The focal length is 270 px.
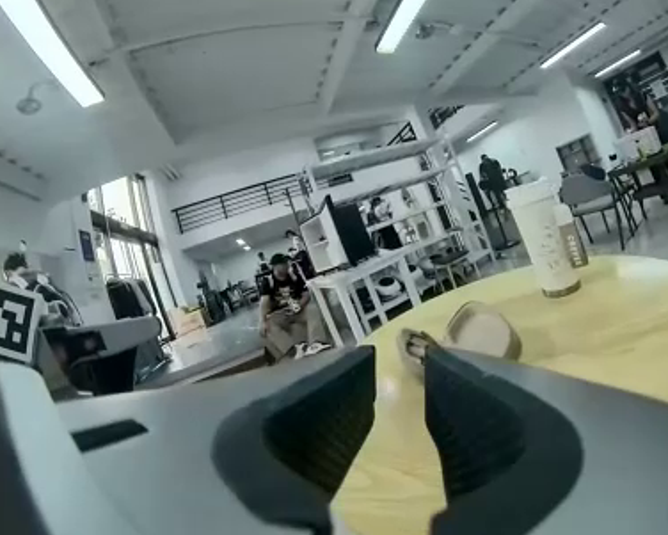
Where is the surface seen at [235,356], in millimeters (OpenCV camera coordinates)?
(-1101, 987, 3022)

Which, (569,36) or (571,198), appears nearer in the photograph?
(571,198)

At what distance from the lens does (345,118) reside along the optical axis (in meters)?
3.363

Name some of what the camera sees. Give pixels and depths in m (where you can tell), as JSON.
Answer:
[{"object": "case", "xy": [482, 333]}, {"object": "table", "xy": [635, 319], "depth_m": 0.187}]

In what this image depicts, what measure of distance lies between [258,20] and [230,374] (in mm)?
3218

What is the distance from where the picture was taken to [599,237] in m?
1.878

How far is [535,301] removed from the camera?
1.209 feet

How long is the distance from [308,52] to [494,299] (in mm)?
2881

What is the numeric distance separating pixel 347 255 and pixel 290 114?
2.529m

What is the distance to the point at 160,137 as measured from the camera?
266.0 centimetres

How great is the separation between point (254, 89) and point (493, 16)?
9.678 ft

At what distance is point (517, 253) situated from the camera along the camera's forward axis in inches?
116.00

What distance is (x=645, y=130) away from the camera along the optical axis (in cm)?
113.5

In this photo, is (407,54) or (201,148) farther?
(201,148)

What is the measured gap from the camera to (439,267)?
263.9 centimetres

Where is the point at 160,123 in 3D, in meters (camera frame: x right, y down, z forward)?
(-1.807, -1.329, 2.338)

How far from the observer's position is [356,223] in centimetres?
208.3

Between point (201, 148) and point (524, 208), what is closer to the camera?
point (524, 208)
